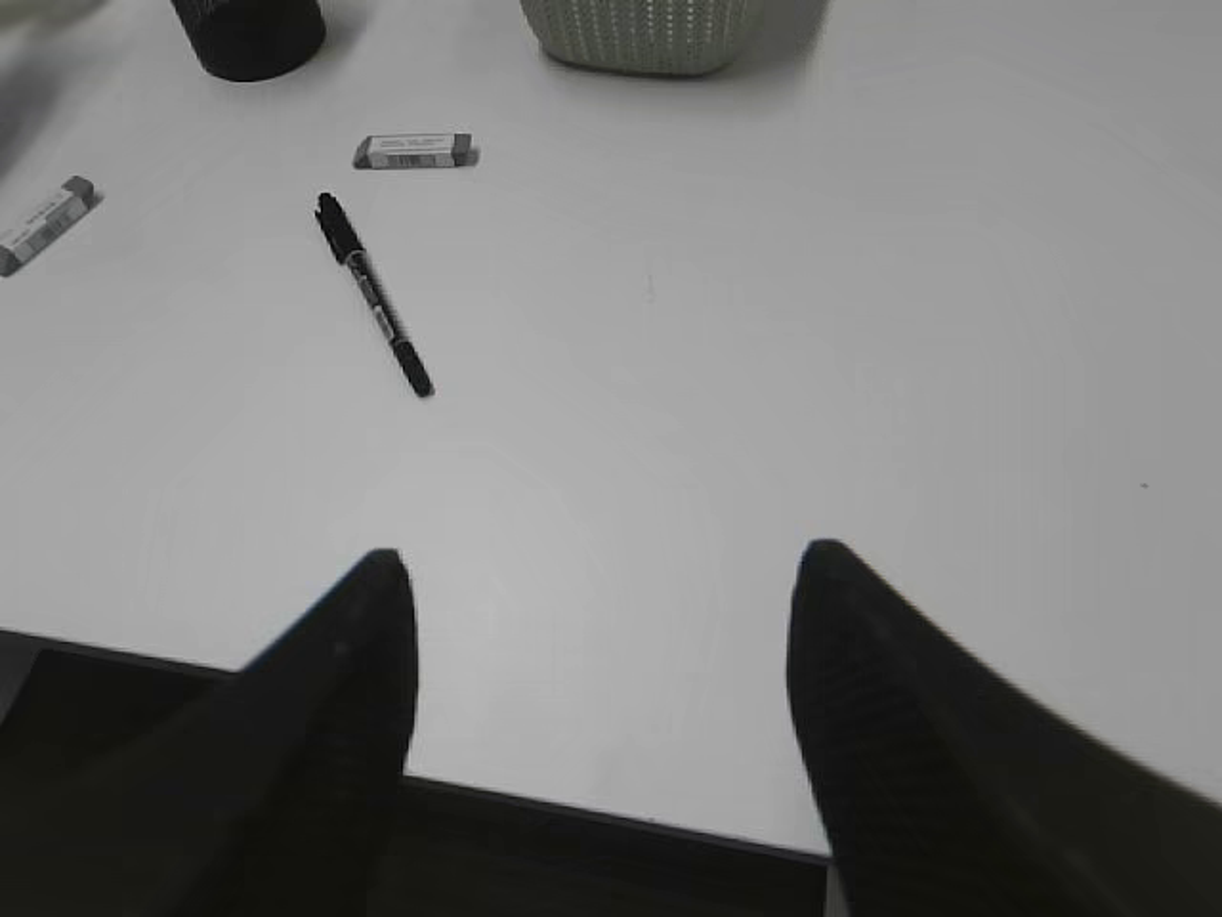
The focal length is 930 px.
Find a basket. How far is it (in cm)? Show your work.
Position in the image: (631, 37)
Opposite edges: (539, 38), (747, 38)
Size in pixels = 747 - 539 = 208 px
Physical size ~ 11.4 cm
Depth = focal length * physical size / size in pixels = 930 * 11.4 / 208 = 51.0 cm
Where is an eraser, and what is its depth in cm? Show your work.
Position in the image: (392, 151)
Opposite edges: (358, 151), (470, 151)
Size in pixels = 470 - 358 = 112 px
Physical size ~ 6.0 cm
Depth = focal length * physical size / size in pixels = 930 * 6.0 / 112 = 49.8 cm
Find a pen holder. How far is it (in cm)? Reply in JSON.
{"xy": [243, 39], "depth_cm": 52.6}
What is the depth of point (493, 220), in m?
0.473
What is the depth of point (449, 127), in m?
0.515
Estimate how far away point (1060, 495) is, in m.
0.370
